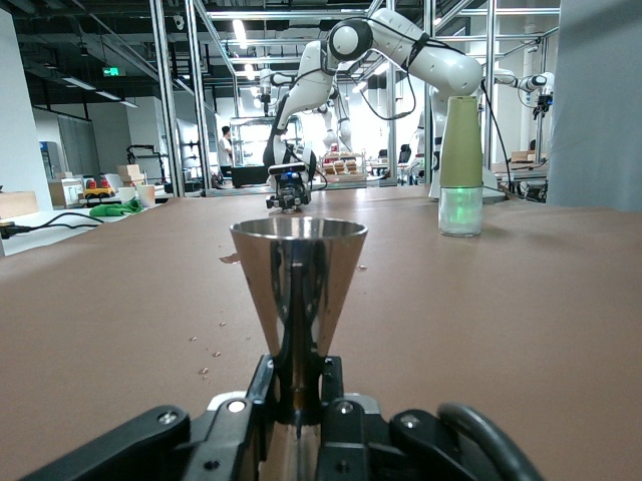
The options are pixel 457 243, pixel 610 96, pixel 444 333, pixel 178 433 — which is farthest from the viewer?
pixel 610 96

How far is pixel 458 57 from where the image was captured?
3.063 ft

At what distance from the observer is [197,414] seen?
22.3cm

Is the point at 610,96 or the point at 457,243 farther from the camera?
the point at 610,96

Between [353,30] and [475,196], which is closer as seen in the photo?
[475,196]

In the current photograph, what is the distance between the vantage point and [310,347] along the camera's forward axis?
130 millimetres

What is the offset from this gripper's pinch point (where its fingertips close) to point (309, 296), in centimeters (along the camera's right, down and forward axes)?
(0.6, -4.6, -4.3)

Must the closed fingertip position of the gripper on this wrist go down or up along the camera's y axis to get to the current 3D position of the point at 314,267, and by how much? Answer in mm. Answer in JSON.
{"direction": "up", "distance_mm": 55}

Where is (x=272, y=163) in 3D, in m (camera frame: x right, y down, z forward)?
(-0.165, -0.258, 1.242)

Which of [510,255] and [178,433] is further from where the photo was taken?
[510,255]

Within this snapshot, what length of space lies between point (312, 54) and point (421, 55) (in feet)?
1.052

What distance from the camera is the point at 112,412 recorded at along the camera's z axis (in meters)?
0.229

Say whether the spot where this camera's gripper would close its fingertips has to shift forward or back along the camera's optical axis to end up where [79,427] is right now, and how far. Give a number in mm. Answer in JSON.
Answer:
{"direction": "forward", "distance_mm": 53}

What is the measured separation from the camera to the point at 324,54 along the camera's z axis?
3.569 ft

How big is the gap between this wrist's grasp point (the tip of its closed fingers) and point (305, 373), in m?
0.035

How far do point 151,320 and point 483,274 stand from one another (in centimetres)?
36.0

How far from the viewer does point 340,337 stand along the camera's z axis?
1.024 ft

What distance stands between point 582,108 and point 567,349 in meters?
1.805

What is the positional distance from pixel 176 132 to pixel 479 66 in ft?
4.164

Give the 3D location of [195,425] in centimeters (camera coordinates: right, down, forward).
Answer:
(-3.9, 5.5, 11.7)

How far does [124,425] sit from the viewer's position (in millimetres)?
108

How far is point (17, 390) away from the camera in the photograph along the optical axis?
0.258 metres

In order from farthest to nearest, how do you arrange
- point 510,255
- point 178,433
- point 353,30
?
point 353,30 → point 510,255 → point 178,433

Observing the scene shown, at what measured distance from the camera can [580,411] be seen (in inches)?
8.17

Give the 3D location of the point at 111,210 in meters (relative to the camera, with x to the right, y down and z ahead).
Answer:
(-0.744, -0.118, 1.354)

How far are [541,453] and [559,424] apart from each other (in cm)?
2.8

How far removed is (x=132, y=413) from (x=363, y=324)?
184 mm
